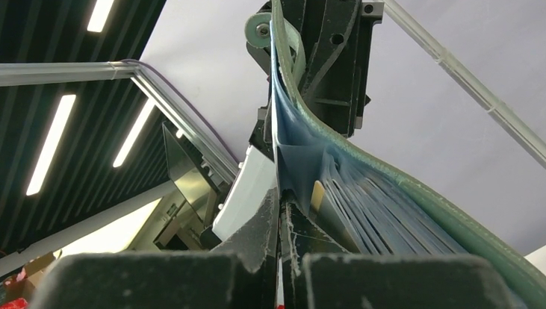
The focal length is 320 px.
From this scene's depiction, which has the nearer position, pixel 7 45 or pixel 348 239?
pixel 348 239

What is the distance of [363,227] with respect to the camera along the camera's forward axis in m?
0.12

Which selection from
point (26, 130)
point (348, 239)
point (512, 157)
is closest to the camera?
point (348, 239)

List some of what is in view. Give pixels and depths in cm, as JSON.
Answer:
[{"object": "cards", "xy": [364, 213], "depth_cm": 12.3}]

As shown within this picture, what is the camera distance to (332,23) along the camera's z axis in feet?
0.67

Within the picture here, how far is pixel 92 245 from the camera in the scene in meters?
3.88

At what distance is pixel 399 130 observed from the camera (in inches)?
25.12

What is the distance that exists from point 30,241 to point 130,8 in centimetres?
269.2

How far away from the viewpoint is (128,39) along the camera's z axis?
2534mm

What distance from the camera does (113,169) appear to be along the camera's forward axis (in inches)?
145.65

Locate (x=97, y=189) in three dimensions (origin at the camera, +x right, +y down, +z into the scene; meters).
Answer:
(-1.995, 0.397, 3.723)

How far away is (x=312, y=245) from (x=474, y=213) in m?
0.67

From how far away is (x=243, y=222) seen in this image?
44.1 centimetres

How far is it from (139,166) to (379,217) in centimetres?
430.6

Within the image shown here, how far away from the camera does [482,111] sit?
567 millimetres

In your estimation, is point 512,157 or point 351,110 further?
point 512,157

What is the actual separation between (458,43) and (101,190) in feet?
13.26

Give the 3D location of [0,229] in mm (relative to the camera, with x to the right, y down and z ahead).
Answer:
(-2470, 682, 2983)
